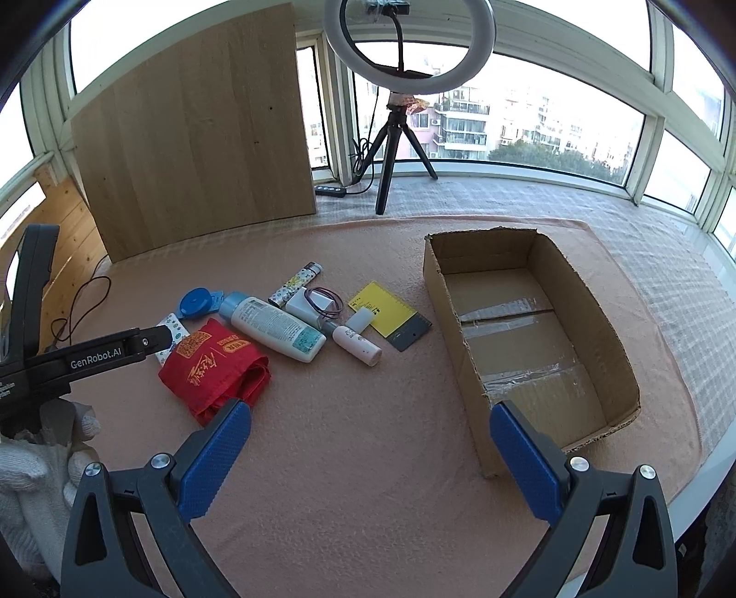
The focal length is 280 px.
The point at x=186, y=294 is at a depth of 37.7 centimeters.
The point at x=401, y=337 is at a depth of 30.3 centimeters.
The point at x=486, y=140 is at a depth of 52.6 centimeters.
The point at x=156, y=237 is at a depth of 46.2 centimeters.
